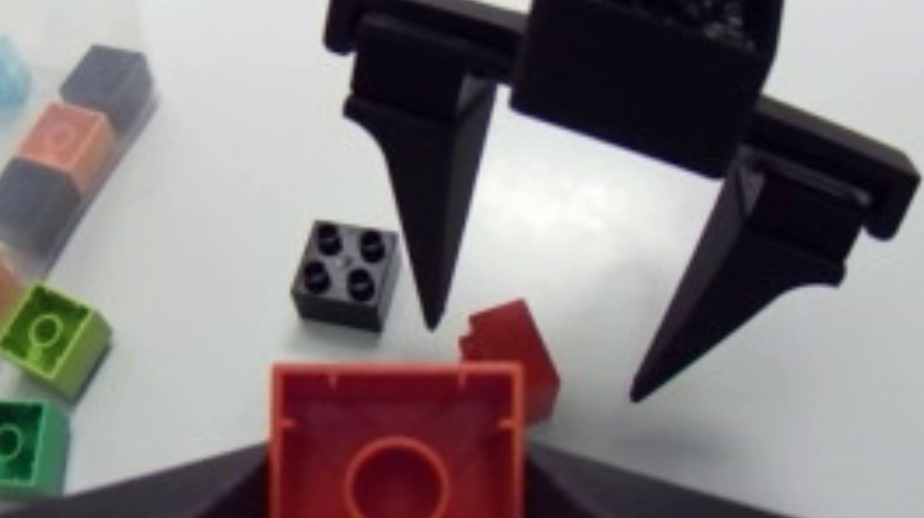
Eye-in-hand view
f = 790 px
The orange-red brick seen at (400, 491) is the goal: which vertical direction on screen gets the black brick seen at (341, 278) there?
down
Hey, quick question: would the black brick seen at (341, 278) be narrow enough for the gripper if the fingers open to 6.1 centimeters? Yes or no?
yes
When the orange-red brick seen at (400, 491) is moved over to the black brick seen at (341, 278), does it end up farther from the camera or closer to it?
farther
